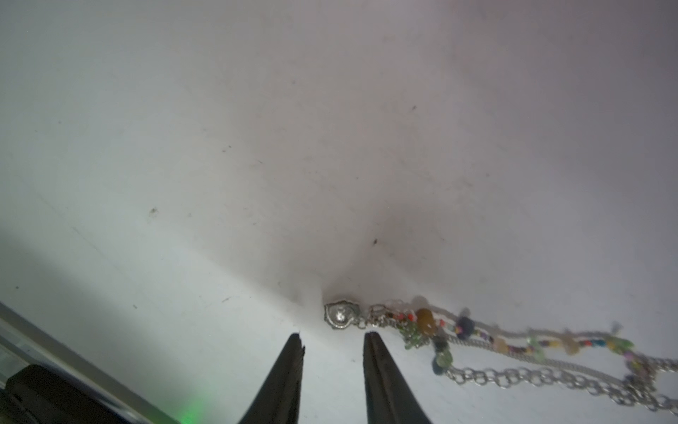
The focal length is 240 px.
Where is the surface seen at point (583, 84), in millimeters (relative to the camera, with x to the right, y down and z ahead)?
(83, -39, 79)

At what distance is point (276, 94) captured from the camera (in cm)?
9.3

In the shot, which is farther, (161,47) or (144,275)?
(144,275)

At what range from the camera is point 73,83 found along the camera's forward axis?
10.2cm

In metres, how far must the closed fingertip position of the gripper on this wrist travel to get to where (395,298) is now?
0.032

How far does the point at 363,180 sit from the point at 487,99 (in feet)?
0.166

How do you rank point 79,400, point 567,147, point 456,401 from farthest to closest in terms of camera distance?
point 79,400 > point 456,401 > point 567,147

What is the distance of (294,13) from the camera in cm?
8.6

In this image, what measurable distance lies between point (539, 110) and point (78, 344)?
0.821 ft

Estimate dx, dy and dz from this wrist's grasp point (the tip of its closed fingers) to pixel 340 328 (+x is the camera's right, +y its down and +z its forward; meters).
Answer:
(0.002, 0.002, 0.017)

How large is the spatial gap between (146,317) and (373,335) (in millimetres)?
121

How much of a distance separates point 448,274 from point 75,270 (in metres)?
0.187

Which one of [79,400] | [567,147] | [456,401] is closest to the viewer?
[567,147]

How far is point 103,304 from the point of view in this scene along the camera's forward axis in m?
0.128

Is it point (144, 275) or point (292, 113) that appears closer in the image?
point (292, 113)

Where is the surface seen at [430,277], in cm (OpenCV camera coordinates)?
(4.1, 2.7, 10.1)

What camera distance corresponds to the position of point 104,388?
143mm

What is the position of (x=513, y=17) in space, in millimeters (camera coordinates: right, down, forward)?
(58, -59, 78)

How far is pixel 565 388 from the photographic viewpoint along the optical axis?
104 mm

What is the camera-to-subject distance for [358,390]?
0.390 feet

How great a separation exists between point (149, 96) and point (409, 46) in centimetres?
10.5

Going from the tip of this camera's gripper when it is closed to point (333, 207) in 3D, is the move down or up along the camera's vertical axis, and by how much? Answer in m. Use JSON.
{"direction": "up", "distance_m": 0.051}

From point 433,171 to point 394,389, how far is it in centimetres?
6.9

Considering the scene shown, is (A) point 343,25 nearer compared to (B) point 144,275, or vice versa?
(A) point 343,25

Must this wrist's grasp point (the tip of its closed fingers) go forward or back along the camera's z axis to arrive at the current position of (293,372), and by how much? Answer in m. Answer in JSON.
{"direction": "back", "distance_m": 0.018}

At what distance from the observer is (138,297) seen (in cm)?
12.4

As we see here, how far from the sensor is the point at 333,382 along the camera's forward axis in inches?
4.72
